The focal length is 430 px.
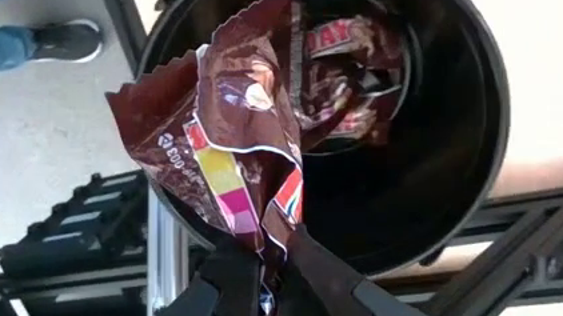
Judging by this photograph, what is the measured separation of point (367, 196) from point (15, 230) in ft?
5.40

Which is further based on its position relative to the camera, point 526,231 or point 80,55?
point 80,55

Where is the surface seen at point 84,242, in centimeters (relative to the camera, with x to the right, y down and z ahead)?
(-17.8, 7.6, 37.3)

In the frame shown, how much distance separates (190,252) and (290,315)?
0.605 feet

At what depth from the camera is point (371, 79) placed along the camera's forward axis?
242 mm

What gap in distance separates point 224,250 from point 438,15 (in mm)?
142

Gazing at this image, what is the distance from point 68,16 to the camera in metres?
1.14

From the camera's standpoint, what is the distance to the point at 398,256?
19.7 centimetres

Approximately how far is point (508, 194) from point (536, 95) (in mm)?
65

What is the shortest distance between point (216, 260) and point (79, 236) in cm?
35.1

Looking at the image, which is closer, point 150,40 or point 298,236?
point 298,236

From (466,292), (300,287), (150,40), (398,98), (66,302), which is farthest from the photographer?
(66,302)

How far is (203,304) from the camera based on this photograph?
6.4 centimetres

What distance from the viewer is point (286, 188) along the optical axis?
0.09 metres

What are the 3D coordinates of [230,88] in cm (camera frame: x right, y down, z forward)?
(-1.0, -1.3, 8.3)

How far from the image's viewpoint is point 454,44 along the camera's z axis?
0.603 feet

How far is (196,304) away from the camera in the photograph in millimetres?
64

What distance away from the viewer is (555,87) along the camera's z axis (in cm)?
26.6

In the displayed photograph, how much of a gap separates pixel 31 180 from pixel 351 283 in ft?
5.21

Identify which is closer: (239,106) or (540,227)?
(239,106)

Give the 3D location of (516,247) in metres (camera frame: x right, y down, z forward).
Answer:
(0.129, 0.049, 0.251)

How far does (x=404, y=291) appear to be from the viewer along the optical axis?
312 millimetres

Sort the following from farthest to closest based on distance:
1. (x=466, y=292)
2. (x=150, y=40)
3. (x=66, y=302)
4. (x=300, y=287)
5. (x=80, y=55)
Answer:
1. (x=80, y=55)
2. (x=66, y=302)
3. (x=466, y=292)
4. (x=150, y=40)
5. (x=300, y=287)
